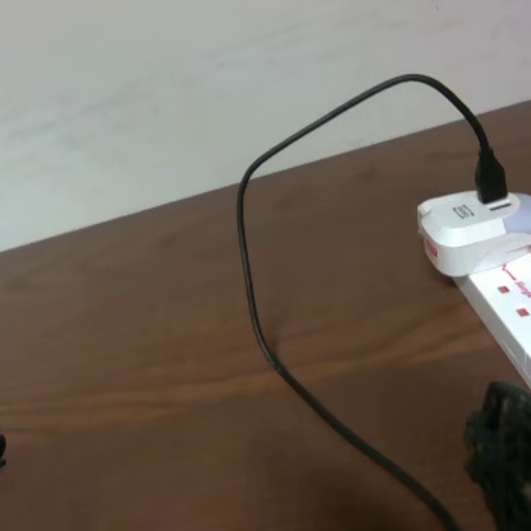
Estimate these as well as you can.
the white adapter at x=477, y=235 distance from fingertips: 26.5 cm
